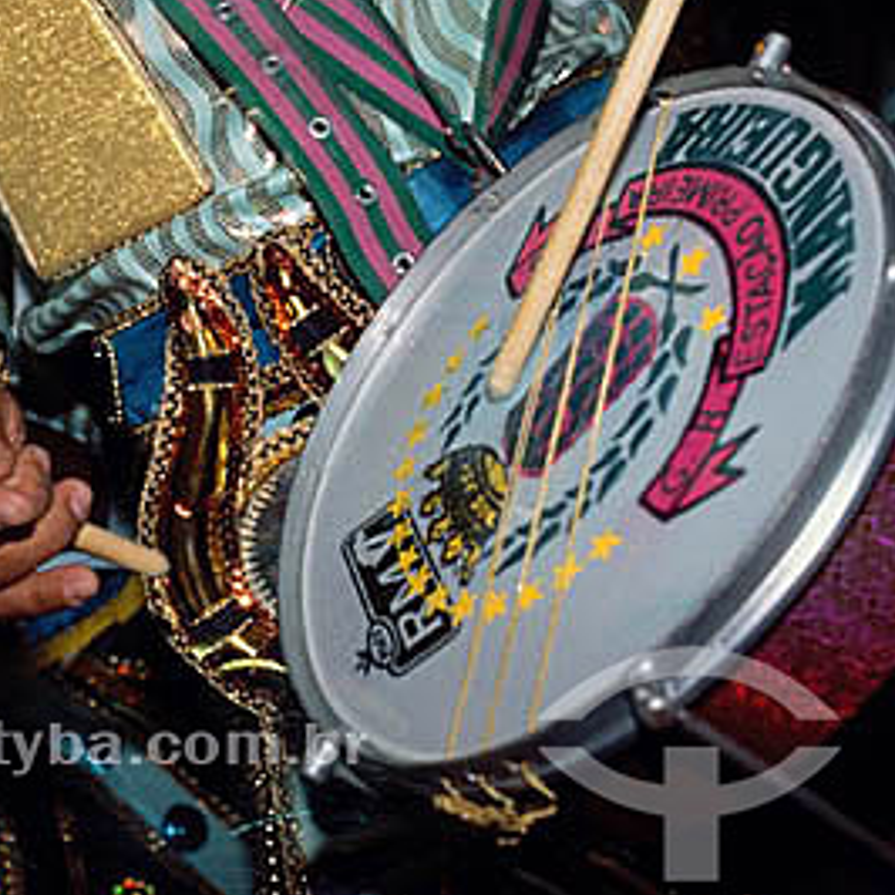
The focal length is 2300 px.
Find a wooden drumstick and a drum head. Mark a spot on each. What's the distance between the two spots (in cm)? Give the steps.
Wooden drumstick: pixel (593, 169), depth ≈ 93.5 cm
Drum head: pixel (607, 428), depth ≈ 90.5 cm
Offset in the image plane ≈ 10.5 cm
Depth offset = 93.5 - 90.5 = 3.0 cm
Total distance = √(offset in the image plane² + depth offset²) = √(10.5² + 3.0²) = 10.9 cm
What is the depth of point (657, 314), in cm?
91.1
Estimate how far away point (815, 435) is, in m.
0.818
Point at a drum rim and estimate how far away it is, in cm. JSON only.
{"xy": [792, 533], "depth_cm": 81.4}
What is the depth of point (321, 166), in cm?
114.6
